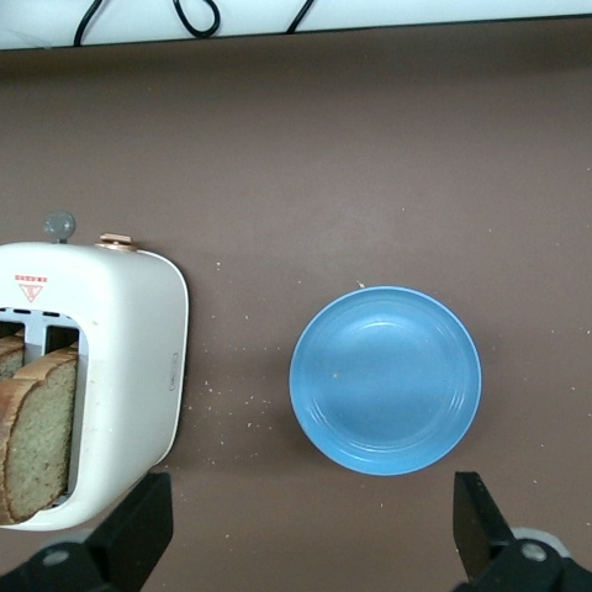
Would rotating the camera to the right push the toaster further from the centre of view?

yes

After a vertical cut through the gripper's center, which piece, left or right, should I keep to hold on to the toaster?

left

